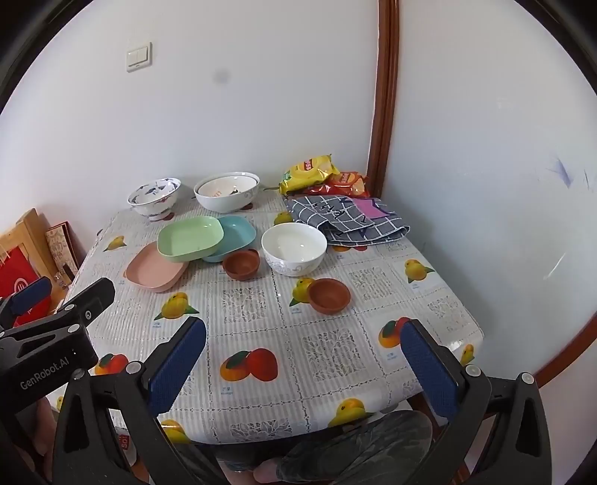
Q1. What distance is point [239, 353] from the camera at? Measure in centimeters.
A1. 30.9 cm

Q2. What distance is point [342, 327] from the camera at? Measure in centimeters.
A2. 35.2 cm

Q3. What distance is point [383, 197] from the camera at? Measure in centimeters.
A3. 83.7 cm

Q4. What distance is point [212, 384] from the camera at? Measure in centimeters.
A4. 26.5 cm

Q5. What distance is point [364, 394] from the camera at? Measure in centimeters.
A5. 26.7 cm

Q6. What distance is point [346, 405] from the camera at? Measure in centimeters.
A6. 25.6 cm

